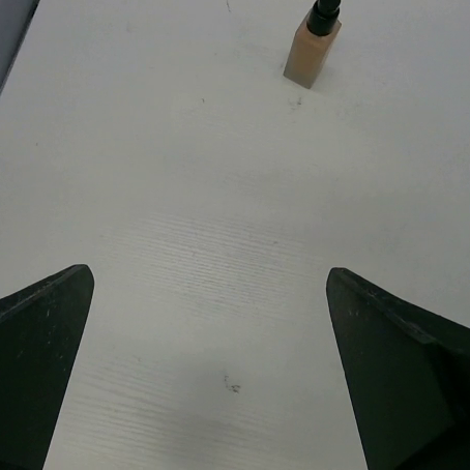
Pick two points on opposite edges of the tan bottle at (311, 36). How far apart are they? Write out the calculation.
Actual span ~ 3.2 cm
Edges: (297, 30), (330, 45)
Apparent span = sqrt((330 - 297)**2 + (45 - 30)**2) = 36 px
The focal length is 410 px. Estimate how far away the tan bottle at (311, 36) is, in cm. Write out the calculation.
Distance from the camera = focal length * actual span / apparent span = 410 * 3.2 / 36 = 36.4 cm
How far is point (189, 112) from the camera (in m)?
0.394
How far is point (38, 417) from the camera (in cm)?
10.8
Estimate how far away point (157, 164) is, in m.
0.380
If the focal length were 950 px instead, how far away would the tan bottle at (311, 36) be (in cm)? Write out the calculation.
Distance from the camera = focal length * actual span / apparent span = 950 * 3.2 / 36 = 84.4 cm
